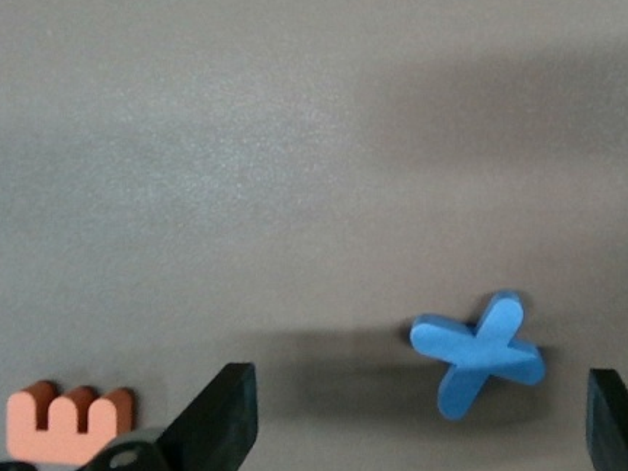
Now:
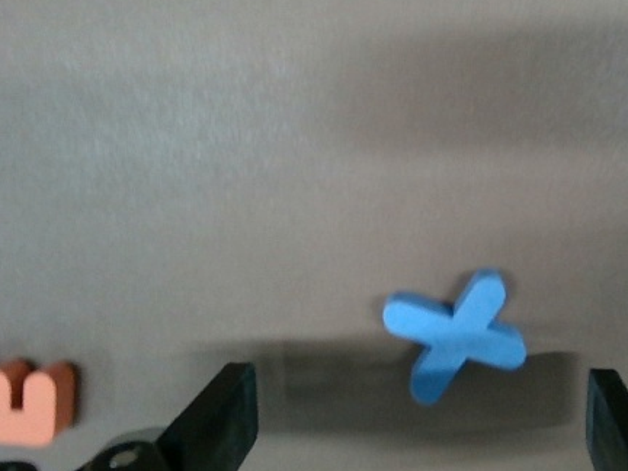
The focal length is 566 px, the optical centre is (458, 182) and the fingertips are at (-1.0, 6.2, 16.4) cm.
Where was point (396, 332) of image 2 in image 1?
[423, 352]
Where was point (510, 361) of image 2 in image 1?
[531, 376]
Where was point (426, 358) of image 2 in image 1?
[452, 375]
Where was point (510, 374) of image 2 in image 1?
[532, 388]
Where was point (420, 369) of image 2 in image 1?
[446, 387]
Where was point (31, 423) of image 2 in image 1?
[95, 445]
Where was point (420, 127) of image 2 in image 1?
[439, 160]
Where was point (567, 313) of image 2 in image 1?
[582, 329]
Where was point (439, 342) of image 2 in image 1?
[463, 360]
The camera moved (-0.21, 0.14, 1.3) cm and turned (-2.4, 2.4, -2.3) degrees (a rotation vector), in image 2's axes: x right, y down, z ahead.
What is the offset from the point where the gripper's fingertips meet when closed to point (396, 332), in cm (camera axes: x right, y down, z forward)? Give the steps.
Same point in image 1: (423, 352)
Lens distortion: small
Without the rotation = (423, 352) rotated by (2.4, -2.4, 2.3) degrees = (393, 325)
Parallax in y = 325 - 332 = -7 px, too small to triangulate
Estimated depth ~ 14.7 cm
Right of the camera = (x - centre x) * depth / focal length = (396 - 458) * 14.7 / 566 = -1.6 cm
Down from the camera = (y - centre y) * depth / focal length = (332 - 182) * 14.7 / 566 = 3.9 cm
From the fingertips = (right, down, depth) - fingertips = (-1.6, 3.9, 14.7) - (-1.0, 6.2, 16.4) = (-0.6, -2.3, -1.7) cm
Between the fingers? no
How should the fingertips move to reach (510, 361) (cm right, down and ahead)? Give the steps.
Same point in image 1: (531, 376)
Lens distortion: small
Without the rotation = (531, 376) rotated by (2.4, -2.4, 2.3) degrees = (499, 351)
Parallax in x = 499 - 510 = -11 px
Pixels from centre = 499 - 458 = 41 px
Depth = (focal length * move right - pixels from centre * move ahead) / parallax = (566 * (-0.21) - 41 * 1.3) / (-11) = (-118.86 - 53.3) / (-11) = -172.16 / (-11) = 15.7 cm
Right of the camera = (x - centre x) * depth / focal length = (510 - 458) * 15.7 / 566 = 1.4 cm
Down from the camera = (y - centre y) * depth / focal length = (361 - 182) * 15.7 / 566 = 5.0 cm
From the fingertips = (right, down, depth) - fingertips = (1.4, 5.0, 15.7) - (-1.0, 6.2, 16.4) = (2.4, -1.2, -0.7) cm
Between the fingers? maybe
